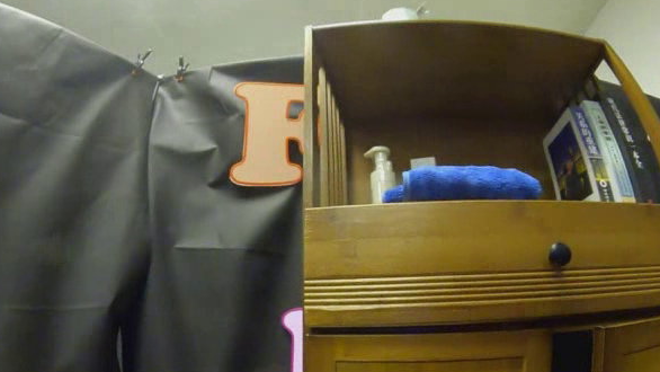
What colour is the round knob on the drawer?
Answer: Black
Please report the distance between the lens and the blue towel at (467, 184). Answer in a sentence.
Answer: The blue towel at (467, 184) has a depth from the camera of 41.8 cm.
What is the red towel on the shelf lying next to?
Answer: The towel is blue, not red, and it lies next to a pump bottle.
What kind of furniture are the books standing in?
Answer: A wooden cabinet
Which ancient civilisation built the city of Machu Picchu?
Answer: The Inca civilisation built Machu Picchu.
